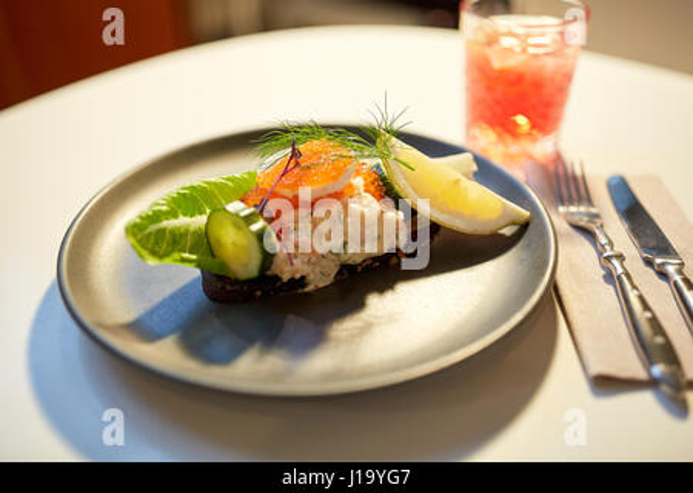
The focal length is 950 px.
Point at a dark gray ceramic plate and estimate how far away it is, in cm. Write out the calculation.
Pixel: (299, 325)
Opposite edges: (59, 284), (539, 298)
Apparent size = √((539 - 59)² + (298 - 284)²) = 480 px
Physical size ≈ 23.6 cm
Distance = focal length × physical size / apparent size = 950 × 23.6 / 480 = 46.7 cm
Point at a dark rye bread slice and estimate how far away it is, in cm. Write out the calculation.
Pixel: (282, 287)
Opposite edges: (205, 293), (436, 234)
Apparent size = √((436 - 205)² + (293 - 234)²) = 238 px
Physical size ≈ 12.0 cm
Distance = focal length × physical size / apparent size = 950 × 12.0 / 238 = 47.9 cm
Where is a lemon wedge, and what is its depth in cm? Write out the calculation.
Pixel: (450, 190)
Opposite edges: (384, 137), (521, 224)
Apparent size = √((521 - 384)² + (224 - 137)²) = 162 px
Physical size ≈ 8.9 cm
Distance = focal length × physical size / apparent size = 950 × 8.9 / 162 = 52.2 cm
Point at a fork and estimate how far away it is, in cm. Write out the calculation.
Pixel: (626, 287)
Opposite edges: (558, 160), (684, 407)
Apparent size = √((684 - 558)² + (407 - 160)²) = 277 px
Physical size ≈ 13.3 cm
Distance = focal length × physical size / apparent size = 950 × 13.3 / 277 = 45.6 cm
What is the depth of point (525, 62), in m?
0.597
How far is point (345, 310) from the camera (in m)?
0.475
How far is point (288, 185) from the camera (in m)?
0.502
